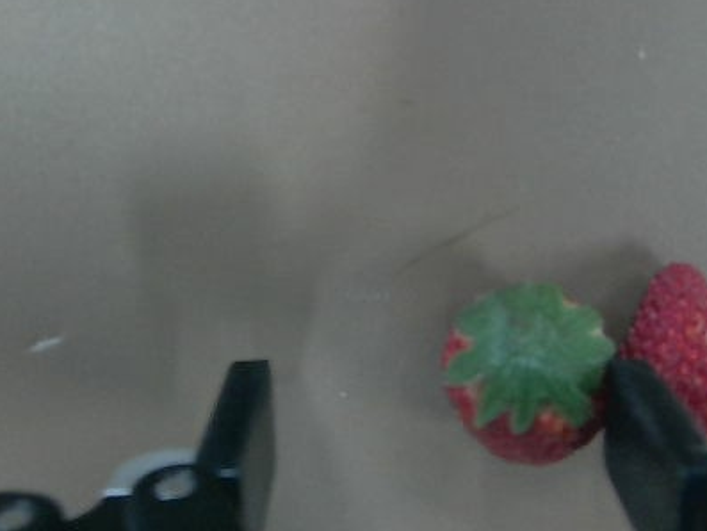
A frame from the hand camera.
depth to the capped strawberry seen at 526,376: 142mm
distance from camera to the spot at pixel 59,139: 141mm
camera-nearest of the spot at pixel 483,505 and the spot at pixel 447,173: the spot at pixel 447,173
